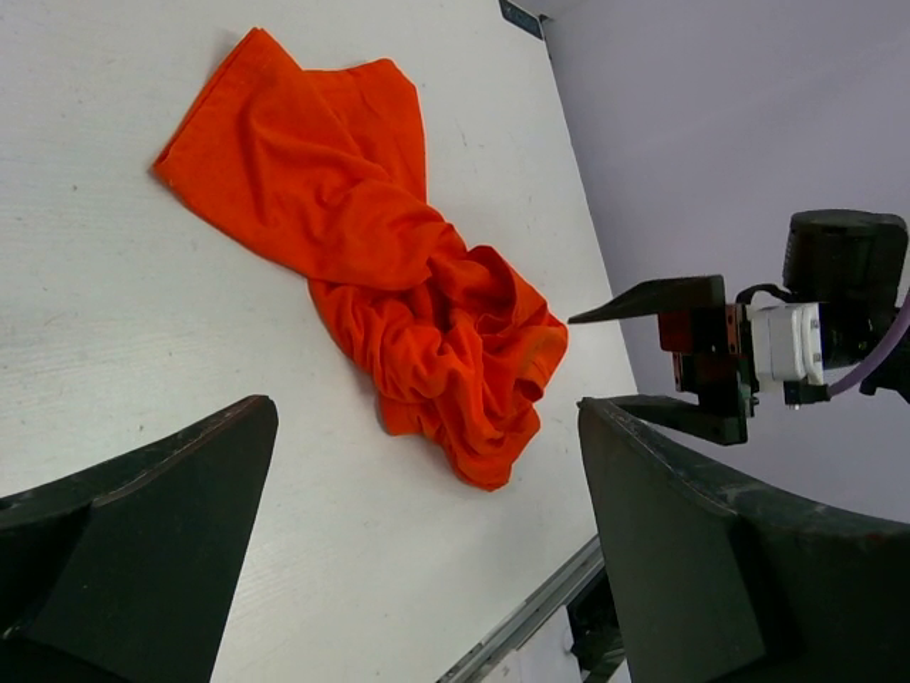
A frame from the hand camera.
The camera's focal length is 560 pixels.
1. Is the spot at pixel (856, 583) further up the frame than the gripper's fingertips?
No.
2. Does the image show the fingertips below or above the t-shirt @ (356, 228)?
Below.
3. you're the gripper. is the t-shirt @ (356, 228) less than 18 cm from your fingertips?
No.
